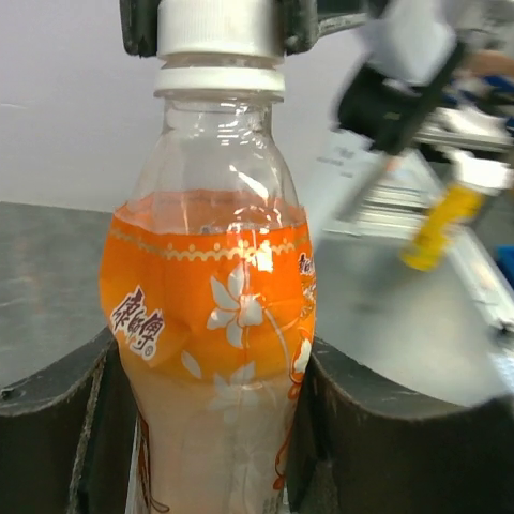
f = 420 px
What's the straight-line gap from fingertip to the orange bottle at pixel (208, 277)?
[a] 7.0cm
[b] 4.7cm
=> [a]
